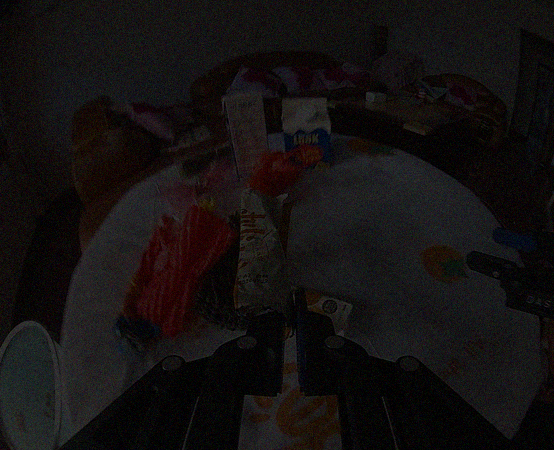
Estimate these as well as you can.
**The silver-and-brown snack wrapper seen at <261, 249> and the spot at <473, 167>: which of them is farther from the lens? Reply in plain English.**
The spot at <473, 167> is the farther one.

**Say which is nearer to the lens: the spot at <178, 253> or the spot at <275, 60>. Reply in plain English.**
The closer one is the spot at <178, 253>.

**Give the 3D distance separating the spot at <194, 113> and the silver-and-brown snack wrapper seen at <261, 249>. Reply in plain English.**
I get 232 cm.

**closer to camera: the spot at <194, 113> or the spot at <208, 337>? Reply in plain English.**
It looks like the spot at <208, 337> is nearer.

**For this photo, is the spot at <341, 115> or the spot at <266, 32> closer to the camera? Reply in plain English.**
Closer: the spot at <341, 115>

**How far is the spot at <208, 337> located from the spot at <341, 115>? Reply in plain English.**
approx 164 cm

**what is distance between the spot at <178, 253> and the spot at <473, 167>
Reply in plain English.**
I'd say 292 cm.

